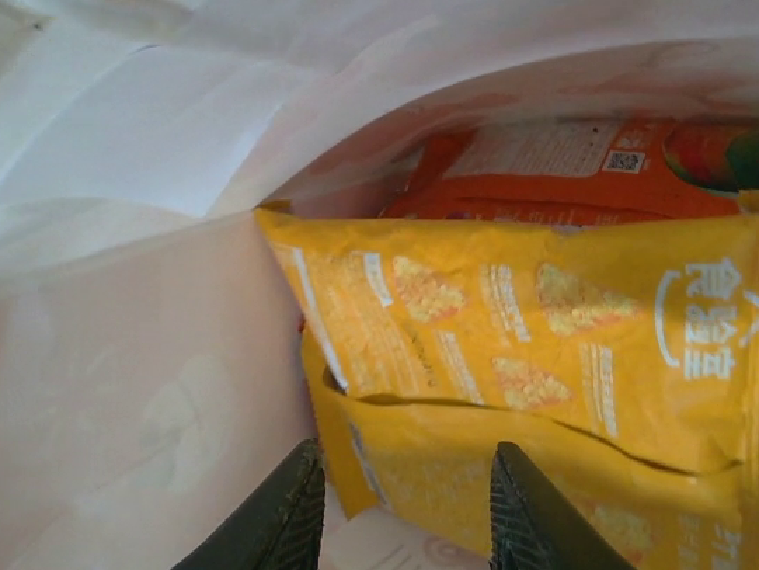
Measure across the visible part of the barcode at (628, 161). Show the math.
Actual span ≈ 1.2 cm
Edges: (605, 160), (643, 162)
Span in pixels = √((643 - 605)² + (162 - 160)²) = 38 px
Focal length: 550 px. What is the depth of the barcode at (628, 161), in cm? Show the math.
Distance = focal length · actual span / span in pixels = 550 · 1.2 / 38 = 17.4 cm
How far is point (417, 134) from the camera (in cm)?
20.8
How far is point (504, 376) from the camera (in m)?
0.13
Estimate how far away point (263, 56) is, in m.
0.07
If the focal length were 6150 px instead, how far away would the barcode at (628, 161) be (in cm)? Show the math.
Distance = focal length · actual span / span in pixels = 6150 · 1.2 / 38 = 194.2 cm
